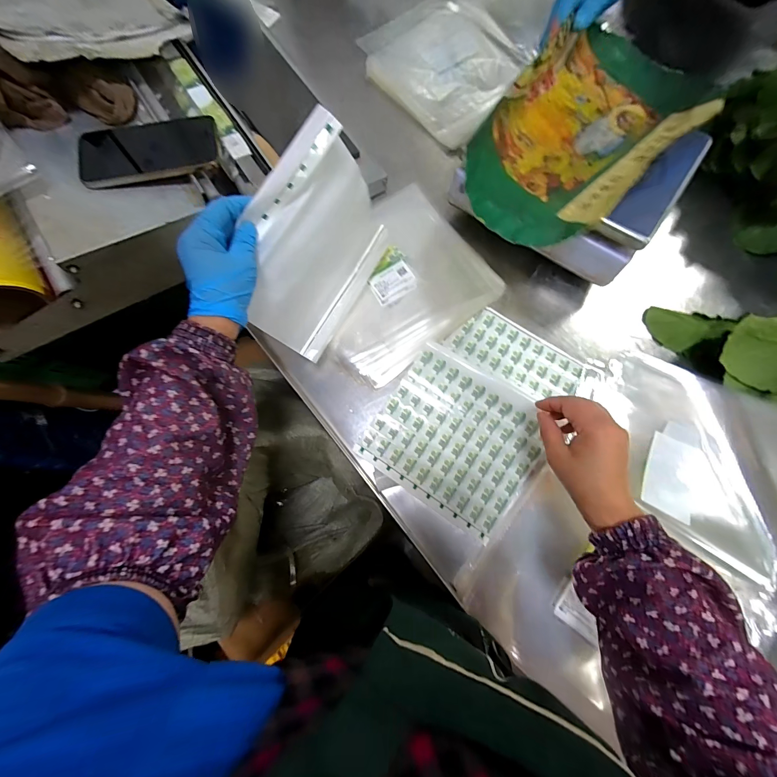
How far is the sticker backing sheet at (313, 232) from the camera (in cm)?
40.5
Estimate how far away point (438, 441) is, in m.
0.438
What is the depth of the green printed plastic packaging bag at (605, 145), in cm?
43.3
